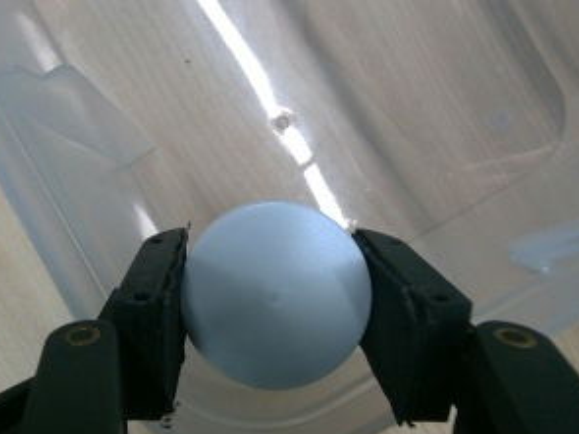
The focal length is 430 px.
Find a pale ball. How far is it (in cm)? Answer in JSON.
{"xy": [273, 293], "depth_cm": 8.3}
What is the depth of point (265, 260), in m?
0.085
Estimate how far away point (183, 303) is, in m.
0.087
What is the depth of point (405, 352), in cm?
7.4
